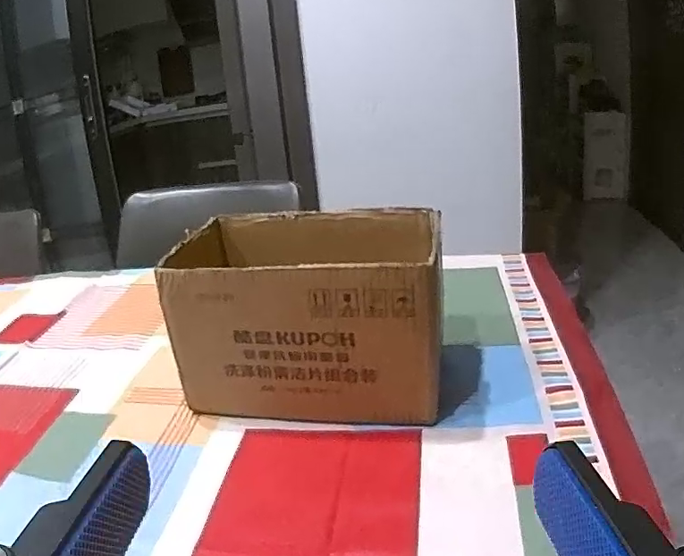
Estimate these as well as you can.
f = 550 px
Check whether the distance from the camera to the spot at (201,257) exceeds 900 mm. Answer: no
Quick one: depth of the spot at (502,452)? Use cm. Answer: about 41.6 cm
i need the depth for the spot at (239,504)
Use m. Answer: about 0.393 m
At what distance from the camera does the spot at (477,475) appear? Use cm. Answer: about 39.5 cm
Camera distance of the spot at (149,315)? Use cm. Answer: about 72.6 cm
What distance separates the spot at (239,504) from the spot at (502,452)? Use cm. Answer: about 21.2 cm
